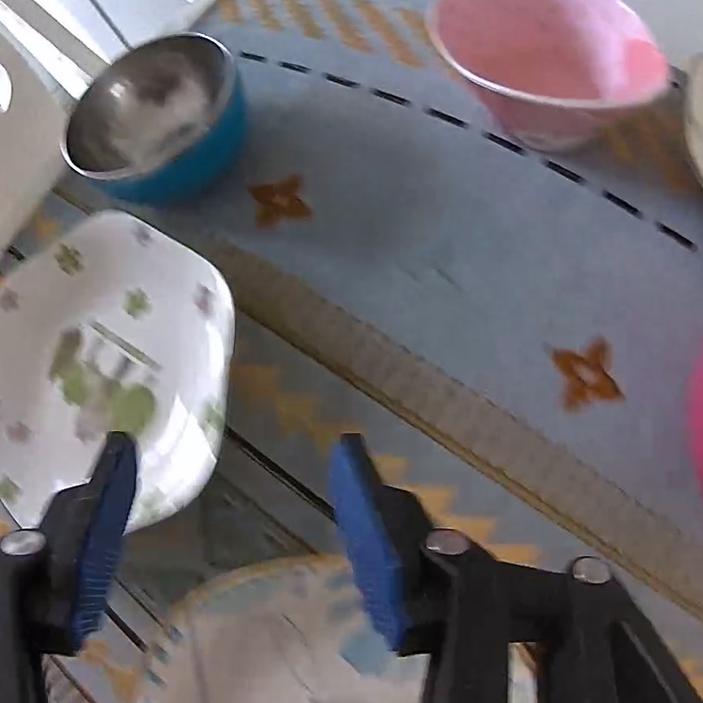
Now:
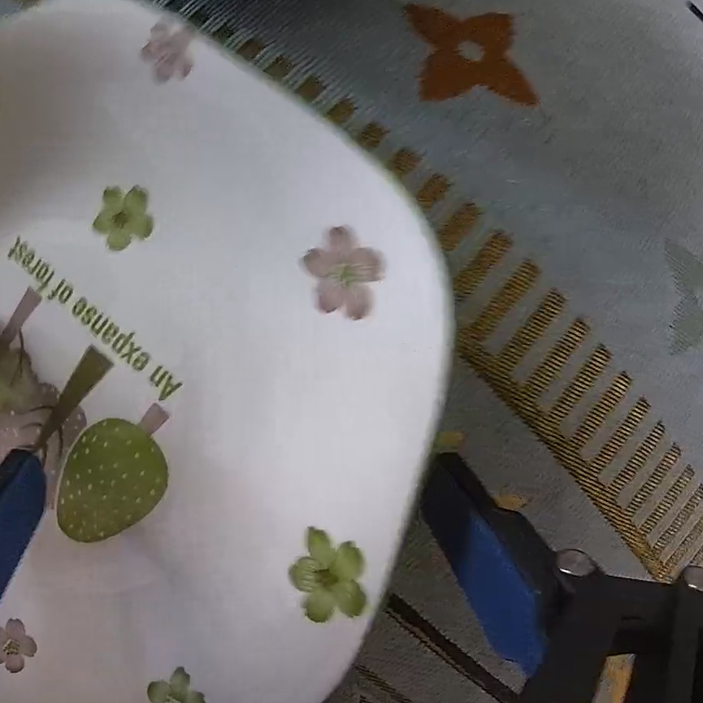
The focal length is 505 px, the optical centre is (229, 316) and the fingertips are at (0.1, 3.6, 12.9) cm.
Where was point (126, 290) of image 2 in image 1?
[139, 333]
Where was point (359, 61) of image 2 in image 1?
[230, 219]
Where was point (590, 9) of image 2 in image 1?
[348, 150]
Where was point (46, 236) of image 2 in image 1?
[105, 316]
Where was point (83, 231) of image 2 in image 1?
[120, 312]
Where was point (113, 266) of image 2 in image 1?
[134, 324]
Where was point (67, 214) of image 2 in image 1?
[113, 305]
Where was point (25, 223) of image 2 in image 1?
[95, 311]
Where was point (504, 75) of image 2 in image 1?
[295, 206]
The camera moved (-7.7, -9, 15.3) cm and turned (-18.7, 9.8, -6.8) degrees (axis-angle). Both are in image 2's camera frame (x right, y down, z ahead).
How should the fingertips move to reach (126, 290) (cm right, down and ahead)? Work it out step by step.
Same point in image 1: (139, 333)
Lens distortion: small
With the camera's turn undone = (139, 333) rotated by (18.7, -9.8, 6.8) degrees = (48, 143)
Parallax in y = 143 - 290 = -147 px
Pixels from centre = 143 - 316 = -173 px
Depth = (focal length * move down - pixels from centre * move ahead) / parallax = (505 * (-9) - (-173) * 15.3) / (-147) = (-4545 - (-2646.9)) / (-147) = -1898.1 / (-147) = 12.9 cm
Right of the camera = (x - centre x) * depth / focal length = (126 - 229) * 12.9 / 505 = -2.6 cm
Down from the camera = (y - centre y) * depth / focal length = (290 - 316) * 12.9 / 505 = -0.7 cm
Offset = (right, down, depth) - fingertips = (-2.6, -0.7, 12.9) - (0.1, 3.6, 12.9) = (-2.7, -4.3, 0.0) cm
Would the fingertips close on that exact spot? no
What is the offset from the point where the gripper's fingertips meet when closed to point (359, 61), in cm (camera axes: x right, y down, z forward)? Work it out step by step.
Same point in image 1: (230, 219)
Lens distortion: too large to triangulate
Estimated depth: about 13.3 cm
Right of the camera: about 3.9 cm
Down from the camera: about -7.6 cm
Offset = (right, down, depth) - fingertips = (3.9, -7.6, 13.3) - (0.1, 3.6, 12.9) = (3.8, -11.2, 0.4) cm
Would the fingertips close on that exact spot? no
